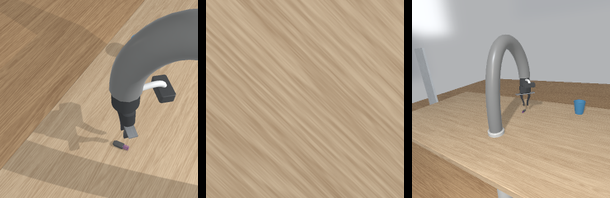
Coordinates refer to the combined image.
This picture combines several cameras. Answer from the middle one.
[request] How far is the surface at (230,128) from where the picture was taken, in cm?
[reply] roughly 19.6 cm
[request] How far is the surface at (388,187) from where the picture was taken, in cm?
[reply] roughly 20.2 cm
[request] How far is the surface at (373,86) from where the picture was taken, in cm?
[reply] roughly 19.8 cm
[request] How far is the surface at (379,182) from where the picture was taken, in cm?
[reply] roughly 20.2 cm
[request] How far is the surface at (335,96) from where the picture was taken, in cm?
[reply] roughly 19.7 cm
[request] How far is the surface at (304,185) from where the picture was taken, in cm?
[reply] roughly 20.0 cm
